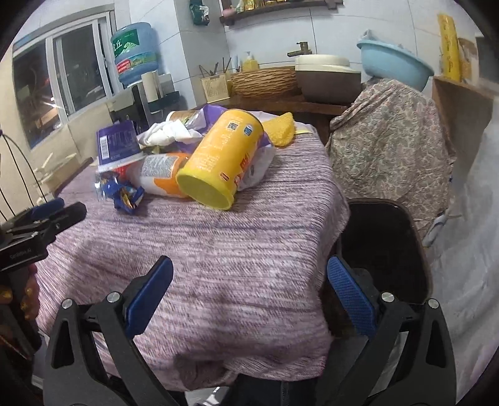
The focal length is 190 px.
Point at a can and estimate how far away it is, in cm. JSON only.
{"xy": [212, 174], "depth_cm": 18.4}
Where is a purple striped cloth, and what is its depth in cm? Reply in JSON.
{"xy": [239, 308], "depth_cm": 13.6}
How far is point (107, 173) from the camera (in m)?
0.217
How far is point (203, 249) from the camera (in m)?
0.187
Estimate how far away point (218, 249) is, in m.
0.185
